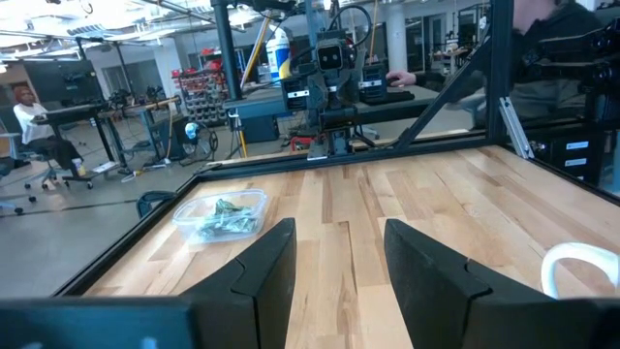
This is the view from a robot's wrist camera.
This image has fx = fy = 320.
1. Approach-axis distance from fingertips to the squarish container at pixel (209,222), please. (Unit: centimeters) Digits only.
28
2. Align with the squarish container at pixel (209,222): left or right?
left
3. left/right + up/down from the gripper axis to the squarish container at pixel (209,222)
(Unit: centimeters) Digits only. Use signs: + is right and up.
[-15, -15]
